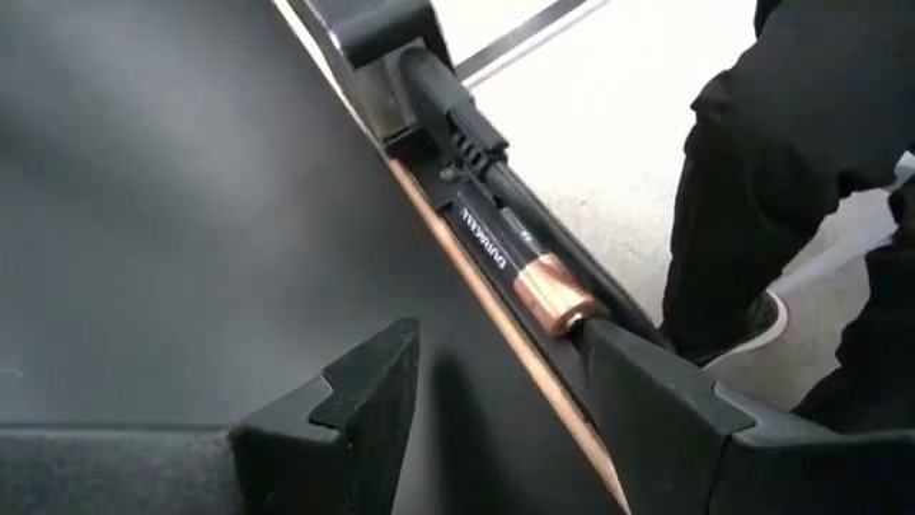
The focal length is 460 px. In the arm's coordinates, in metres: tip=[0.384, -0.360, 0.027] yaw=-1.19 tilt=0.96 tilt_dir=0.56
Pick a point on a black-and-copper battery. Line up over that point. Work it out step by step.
Black-and-copper battery: pixel (518, 266)
Where the gripper would land: (515, 367)
Offset right in the image ≈ 0.005 m
Offset up in the image ≈ 0.018 m
Image right, in the arm's axes = (cos(yaw), sin(yaw)) = (cos(-1.19), sin(-1.19)) = (0.372, -0.928)
Image up, in the arm's axes = (-sin(yaw), cos(yaw)) = (0.928, 0.372)
Move = offset right × image right + offset up × image up = 0.005 × (0.372, -0.928) + 0.018 × (0.928, 0.372) = (0.019, 0.002) m
Target = tip + move = (0.384, -0.360) + (0.019, 0.002) = (0.403, -0.358) m
Distance to move = √(0.019² + 0.002²) = 0.019 m
Lined up before the move (within 0.02 m)? 0.019 < 0.02, so yes
